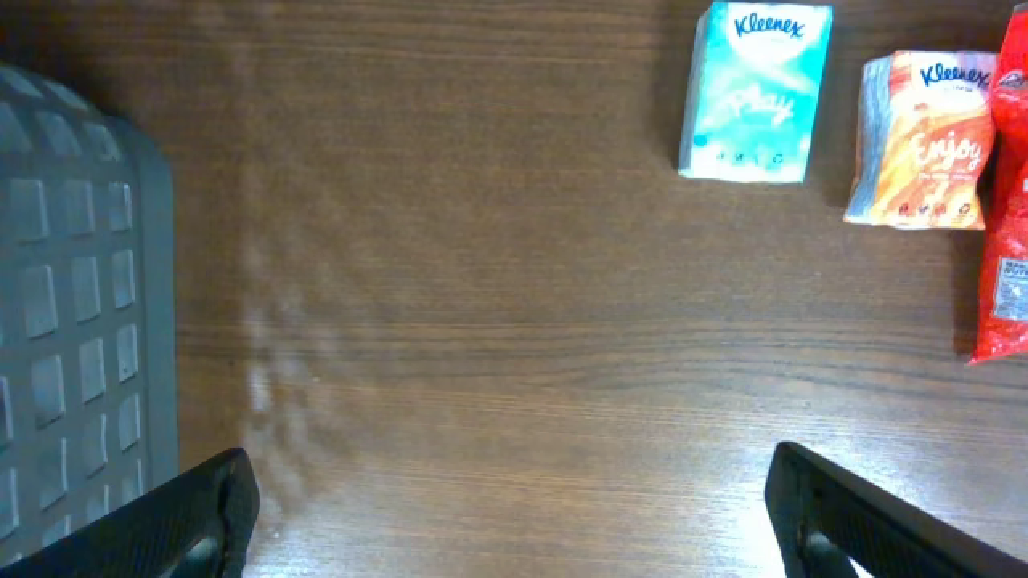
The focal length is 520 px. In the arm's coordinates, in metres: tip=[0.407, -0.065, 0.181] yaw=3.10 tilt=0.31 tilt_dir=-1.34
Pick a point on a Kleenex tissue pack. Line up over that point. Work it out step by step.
Kleenex tissue pack: pixel (762, 40)
Going straight down, the gripper lands at: (544, 297)
Gap right in the image: about 0.094 m
Gap up in the image: about 0.121 m
Image right, in the arm's axes = (cos(yaw), sin(yaw)) = (cos(3.10), sin(3.10)) = (-0.999, 0.042)
Image up, in the arm's axes = (-sin(yaw), cos(yaw)) = (-0.042, -0.999)
Move = gap right * image right + gap up * image up = 0.094 * (-0.999, 0.042) + 0.121 * (-0.042, -0.999) = (-0.099, -0.117) m
Goal = tip + move = (0.407, -0.065) + (-0.099, -0.117) = (0.308, -0.182) m
Length of the move = sqrt((-0.099)^2 + (-0.117)^2) = 0.153 m
Lined up already (within 0.02 m)? 0.153 >= 0.02, so no
